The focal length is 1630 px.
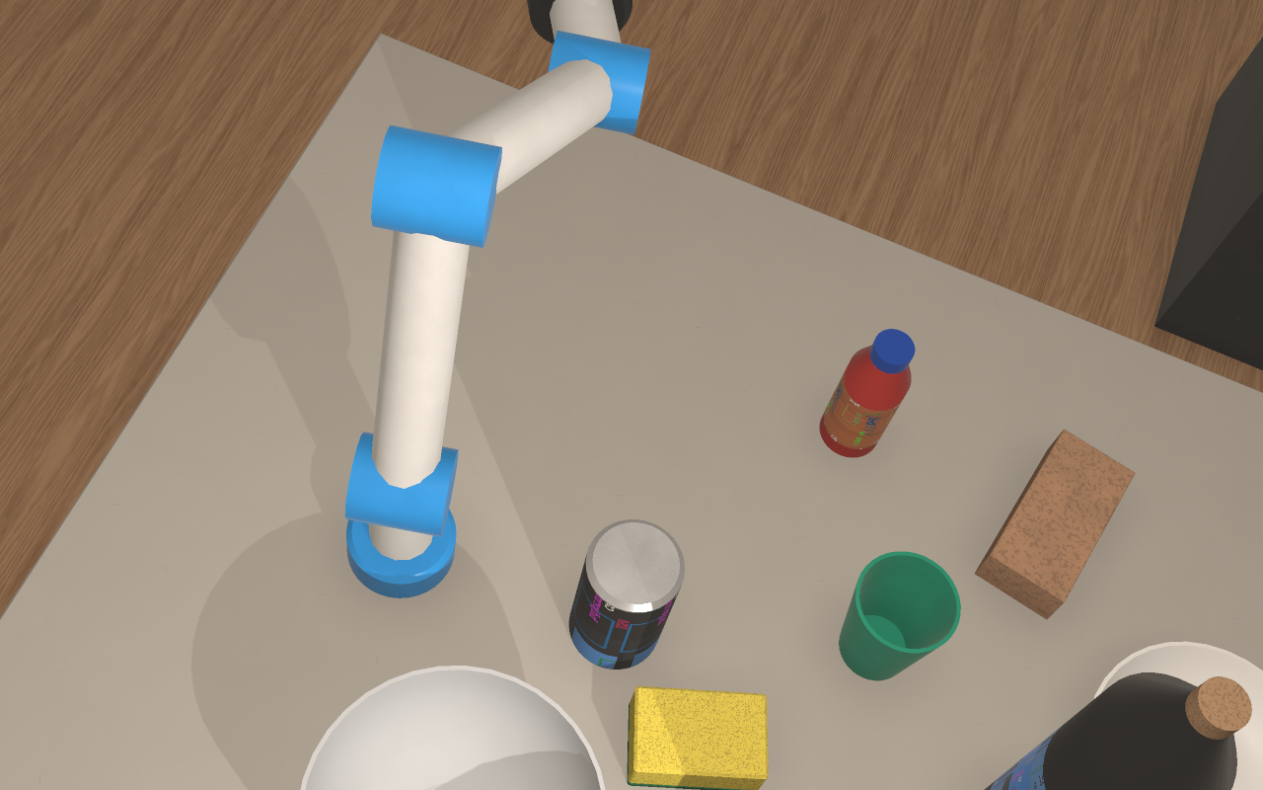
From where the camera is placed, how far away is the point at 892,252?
1.369 meters

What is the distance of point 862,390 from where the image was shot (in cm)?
118.9

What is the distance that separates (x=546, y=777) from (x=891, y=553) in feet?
0.927

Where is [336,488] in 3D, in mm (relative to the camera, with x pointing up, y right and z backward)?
(-69, -217, -1200)

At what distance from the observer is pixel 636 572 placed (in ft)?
3.502

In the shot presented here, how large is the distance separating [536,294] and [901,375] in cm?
30.6

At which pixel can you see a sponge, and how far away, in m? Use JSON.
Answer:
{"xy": [697, 739], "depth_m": 1.106}

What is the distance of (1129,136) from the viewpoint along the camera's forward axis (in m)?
2.391

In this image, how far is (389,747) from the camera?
1090 millimetres

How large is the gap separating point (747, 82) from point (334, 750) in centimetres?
150.4

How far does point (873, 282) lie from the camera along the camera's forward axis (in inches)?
53.21

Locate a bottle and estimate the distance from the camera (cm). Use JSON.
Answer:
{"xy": [1142, 740], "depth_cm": 90.7}

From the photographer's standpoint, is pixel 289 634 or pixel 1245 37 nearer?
pixel 289 634

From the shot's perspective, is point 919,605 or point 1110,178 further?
point 1110,178

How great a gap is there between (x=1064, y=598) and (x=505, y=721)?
1.376 ft

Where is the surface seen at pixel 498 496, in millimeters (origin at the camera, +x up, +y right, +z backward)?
(-75, -99, -1214)

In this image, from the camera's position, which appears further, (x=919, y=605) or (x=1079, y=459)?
(x=1079, y=459)

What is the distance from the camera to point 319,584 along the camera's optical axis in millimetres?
1163

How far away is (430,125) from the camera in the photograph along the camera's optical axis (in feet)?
4.488
